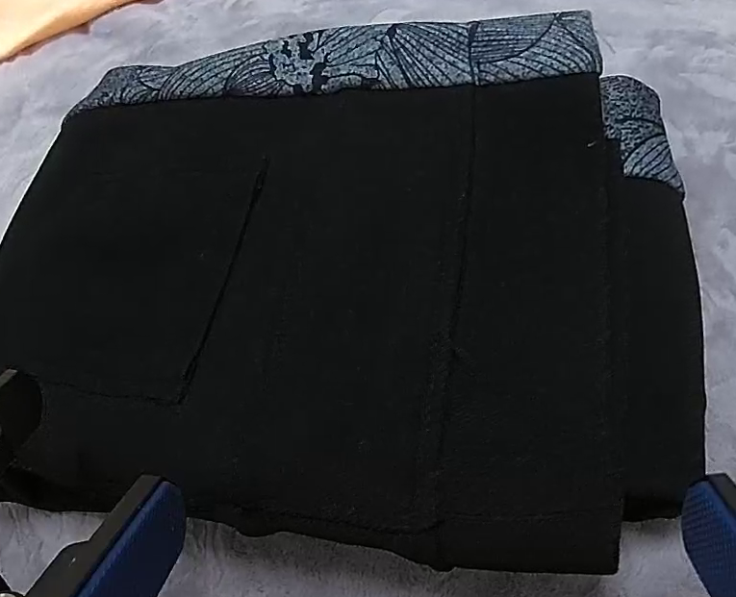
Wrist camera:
**Question:** Report the depth value at the spot at pixel x=595, y=3. Answer in a sentence.
**Answer:** The depth is 10.8 in.

**Question:** Report the depth value at the spot at pixel x=647, y=100. Answer in a sentence.
**Answer:** The depth is 8.1 in.

**Question:** Report the depth value at the spot at pixel x=563, y=313. Answer in a sentence.
**Answer:** The depth is 6.0 in.

